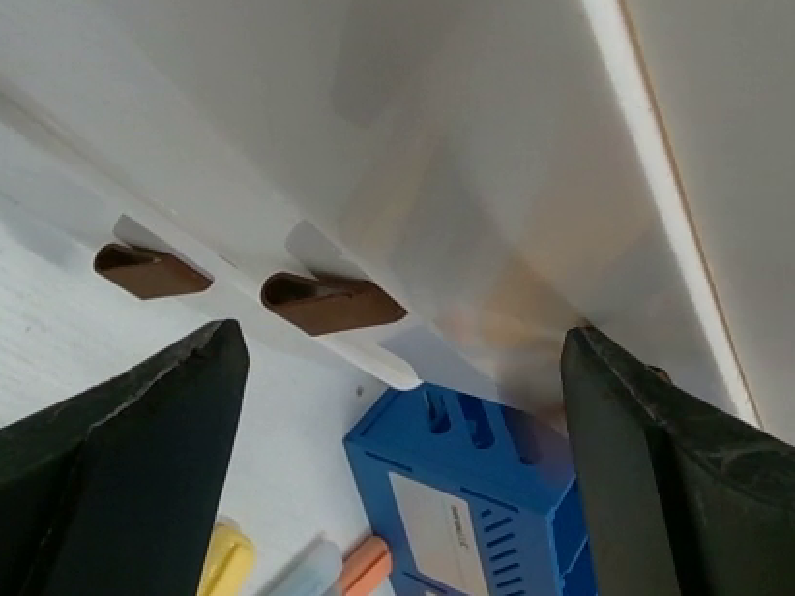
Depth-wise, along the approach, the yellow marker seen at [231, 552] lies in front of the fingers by 3.1 centimeters.
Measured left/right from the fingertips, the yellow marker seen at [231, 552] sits 8.5 centimeters left.
